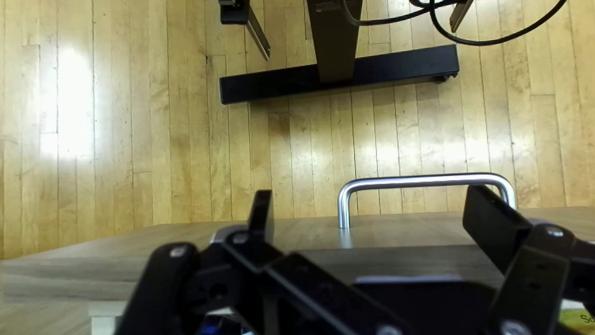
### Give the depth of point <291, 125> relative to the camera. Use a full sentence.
The camera is separated from point <291, 125> by 0.984 metres.

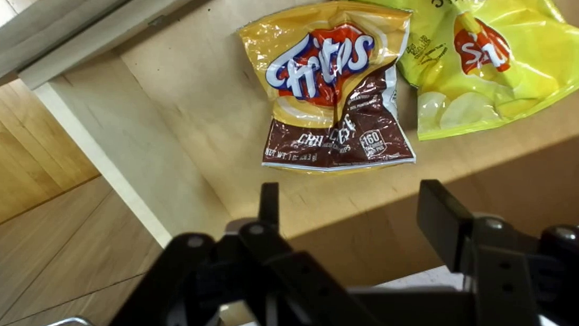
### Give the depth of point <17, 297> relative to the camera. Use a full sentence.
The camera is separated from point <17, 297> by 0.624 metres.

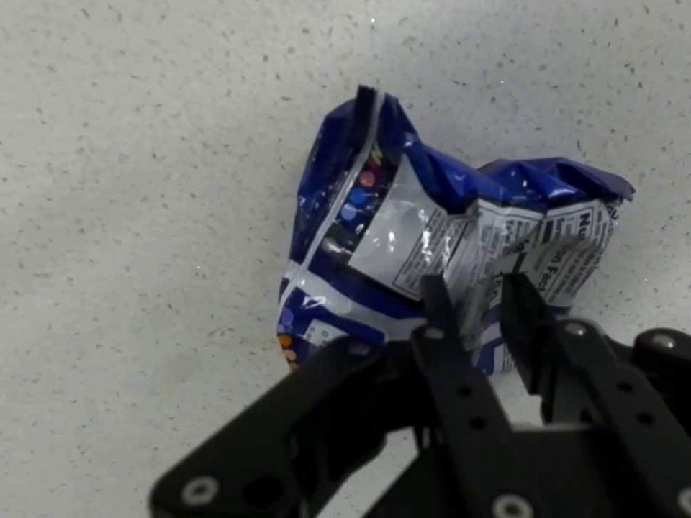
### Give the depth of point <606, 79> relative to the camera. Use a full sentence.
The camera is separated from point <606, 79> by 0.190 metres.

